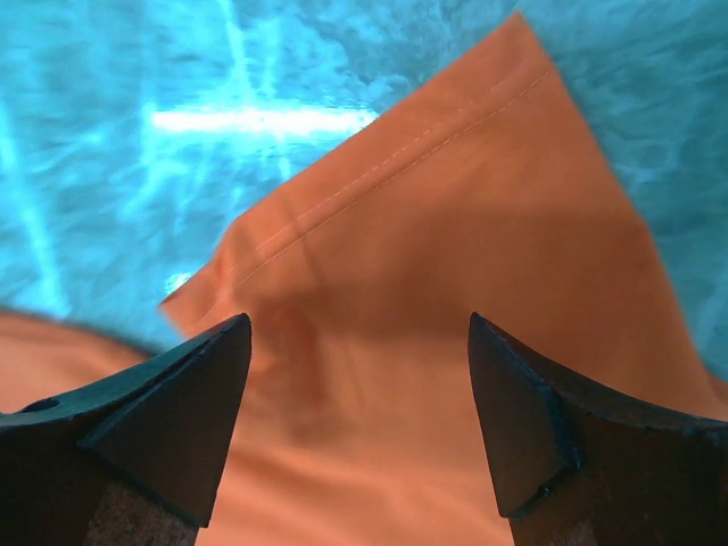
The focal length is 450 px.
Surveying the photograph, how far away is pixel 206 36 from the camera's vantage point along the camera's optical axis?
5.51 inches

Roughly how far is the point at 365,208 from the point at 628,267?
87 mm

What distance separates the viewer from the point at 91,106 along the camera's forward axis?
0.503 ft

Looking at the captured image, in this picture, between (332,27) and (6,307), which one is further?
(6,307)

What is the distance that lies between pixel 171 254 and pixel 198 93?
0.194ft

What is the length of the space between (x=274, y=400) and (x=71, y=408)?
0.368ft

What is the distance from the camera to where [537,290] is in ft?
0.487

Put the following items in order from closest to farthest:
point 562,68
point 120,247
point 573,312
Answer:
point 562,68, point 573,312, point 120,247

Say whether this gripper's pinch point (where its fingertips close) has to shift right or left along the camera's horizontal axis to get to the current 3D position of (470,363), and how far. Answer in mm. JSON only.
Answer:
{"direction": "right", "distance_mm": 36}

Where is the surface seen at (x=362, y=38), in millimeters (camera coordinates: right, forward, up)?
(-3, 133, 70)

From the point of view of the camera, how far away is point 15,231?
0.575 ft

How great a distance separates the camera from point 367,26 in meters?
0.132

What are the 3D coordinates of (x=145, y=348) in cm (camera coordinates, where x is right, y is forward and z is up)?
(-9.4, 18.3, -3.2)

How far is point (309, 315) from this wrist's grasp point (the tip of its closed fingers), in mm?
24

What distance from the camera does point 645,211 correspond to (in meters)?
0.135

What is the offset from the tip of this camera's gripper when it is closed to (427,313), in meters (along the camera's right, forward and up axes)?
(0.024, 0.008, 0.004)

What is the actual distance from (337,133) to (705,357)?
5.62 inches

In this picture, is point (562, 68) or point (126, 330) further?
point (126, 330)

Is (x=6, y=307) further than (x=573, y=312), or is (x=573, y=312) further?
(x=6, y=307)

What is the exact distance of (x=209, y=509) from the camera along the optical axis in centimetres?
11.2

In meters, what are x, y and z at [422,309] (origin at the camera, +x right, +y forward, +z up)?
(0.017, 0.157, -0.014)

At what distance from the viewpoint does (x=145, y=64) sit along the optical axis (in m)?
0.146

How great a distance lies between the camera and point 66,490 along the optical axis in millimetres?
62

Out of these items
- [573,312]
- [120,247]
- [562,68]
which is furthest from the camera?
[120,247]

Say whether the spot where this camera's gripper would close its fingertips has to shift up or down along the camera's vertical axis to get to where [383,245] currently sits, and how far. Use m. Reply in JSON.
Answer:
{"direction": "up", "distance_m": 0.027}

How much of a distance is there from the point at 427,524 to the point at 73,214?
0.190 meters

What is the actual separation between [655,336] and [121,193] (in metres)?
0.193
